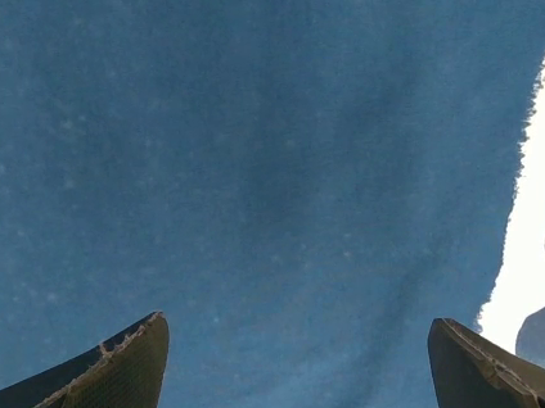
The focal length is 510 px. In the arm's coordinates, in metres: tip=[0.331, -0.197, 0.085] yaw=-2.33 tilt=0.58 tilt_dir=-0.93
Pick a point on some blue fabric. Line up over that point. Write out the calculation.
Blue fabric: at (256, 146)
Spot straight below the gripper: (284, 257)
Error right in the image ≈ -0.011 m
Error up in the image ≈ 0.048 m
Image right, in the arm's axes = (cos(yaw), sin(yaw)) = (cos(-2.33), sin(-2.33)) = (-0.688, -0.725)
Image up, in the arm's axes = (-sin(yaw), cos(yaw)) = (0.725, -0.688)
Move = error right × image right + error up × image up = -0.011 × (-0.688, -0.725) + 0.048 × (0.725, -0.688) = (0.042, -0.025) m
Target = tip + move = (0.331, -0.197) + (0.042, -0.025) = (0.373, -0.222) m
Length of the move = √(0.042² + (-0.025)²) = 0.049 m
Already lined up (within 0.02 m)? 0.049 ≥ 0.02, so no
